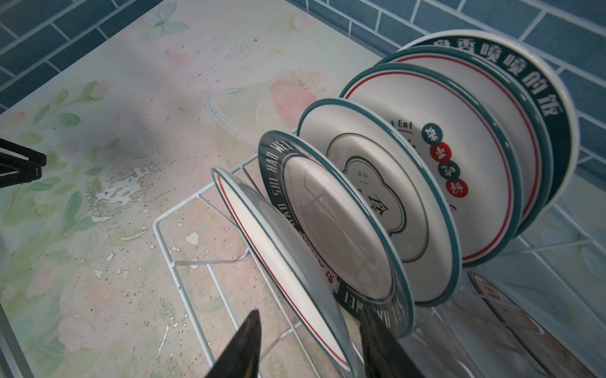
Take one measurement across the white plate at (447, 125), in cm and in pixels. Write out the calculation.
Real size ≈ 16.0 cm
Edge pixels: (385, 64), (511, 237)
Size in pixels = sqrt((511 - 385)^2 + (237 - 64)^2) = 214 px
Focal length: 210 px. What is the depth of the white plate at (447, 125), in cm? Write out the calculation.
Depth = focal length * real size / size in pixels = 210 * 16.0 / 214 = 15.7 cm
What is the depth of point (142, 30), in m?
0.482
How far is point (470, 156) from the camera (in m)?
0.160
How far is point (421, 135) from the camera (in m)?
0.180
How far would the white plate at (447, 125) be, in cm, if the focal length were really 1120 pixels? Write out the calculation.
Depth = focal length * real size / size in pixels = 1120 * 16.0 / 214 = 83.7 cm
